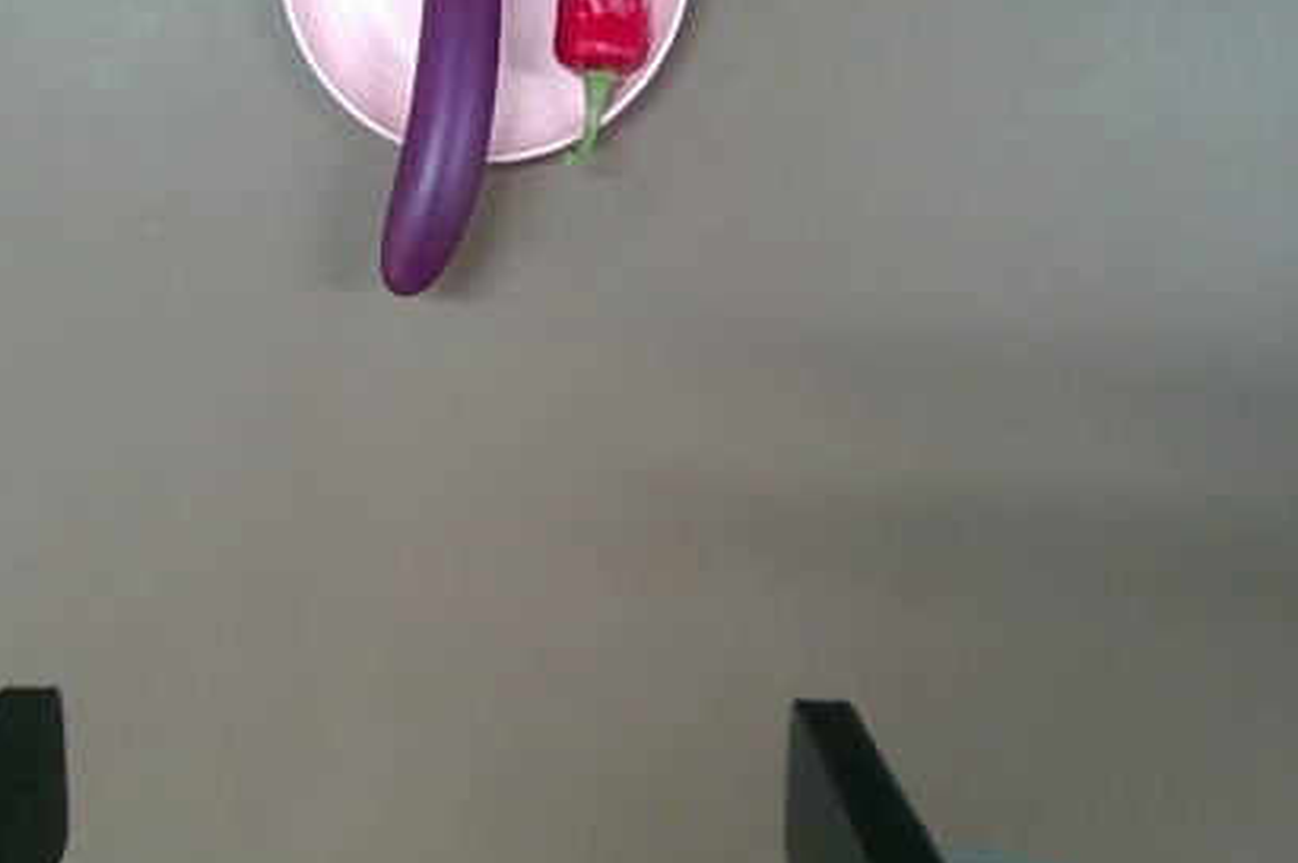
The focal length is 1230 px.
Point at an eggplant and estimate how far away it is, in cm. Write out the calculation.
Pixel: (442, 163)
Endpoints: (421, 29), (500, 39)
Size in the image = sqrt((500 - 421)^2 + (39 - 29)^2) = 80 px
True size: about 3.6 cm
Distance = focal length * true size / size in the image = 1230 * 3.6 / 80 = 55.4 cm
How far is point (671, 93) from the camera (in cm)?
61.7
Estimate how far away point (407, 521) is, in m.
0.651
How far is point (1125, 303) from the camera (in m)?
0.623
